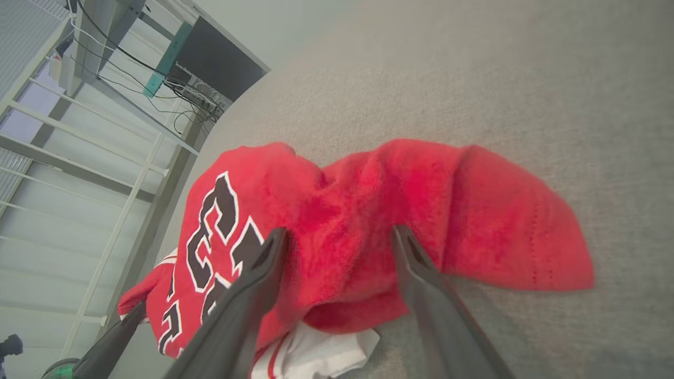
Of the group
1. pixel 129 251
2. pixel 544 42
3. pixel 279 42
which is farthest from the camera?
pixel 129 251

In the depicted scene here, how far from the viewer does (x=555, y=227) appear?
0.300 ft

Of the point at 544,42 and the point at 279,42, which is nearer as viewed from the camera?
the point at 544,42

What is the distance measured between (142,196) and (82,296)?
85.8 cm

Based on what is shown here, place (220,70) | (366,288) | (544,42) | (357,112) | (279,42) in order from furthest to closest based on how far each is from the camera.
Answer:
(220,70) → (279,42) → (357,112) → (544,42) → (366,288)

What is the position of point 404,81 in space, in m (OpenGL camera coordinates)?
(0.048, 0.092, -0.183)

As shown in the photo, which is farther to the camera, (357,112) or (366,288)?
(357,112)

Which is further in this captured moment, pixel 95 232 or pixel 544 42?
pixel 95 232

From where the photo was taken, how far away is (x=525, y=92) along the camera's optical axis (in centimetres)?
12.3

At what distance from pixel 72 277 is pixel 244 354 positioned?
105.05 inches

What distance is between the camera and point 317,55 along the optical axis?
1.028 feet

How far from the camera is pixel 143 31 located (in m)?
2.202

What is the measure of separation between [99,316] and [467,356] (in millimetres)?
2749

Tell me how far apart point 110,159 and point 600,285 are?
2.672 metres

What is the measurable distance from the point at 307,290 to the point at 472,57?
6.34 inches

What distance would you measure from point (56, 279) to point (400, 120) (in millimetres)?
2660

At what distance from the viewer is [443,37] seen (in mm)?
174

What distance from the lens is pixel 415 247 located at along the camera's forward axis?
8.9cm

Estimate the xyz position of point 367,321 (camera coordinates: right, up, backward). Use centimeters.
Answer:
(1.4, -5.2, -12.2)

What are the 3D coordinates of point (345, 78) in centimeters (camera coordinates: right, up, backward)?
(0.8, 12.3, -24.0)

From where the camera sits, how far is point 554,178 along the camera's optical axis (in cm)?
10.4

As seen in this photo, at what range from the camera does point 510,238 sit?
3.72 inches

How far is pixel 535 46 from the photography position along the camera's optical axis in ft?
0.419
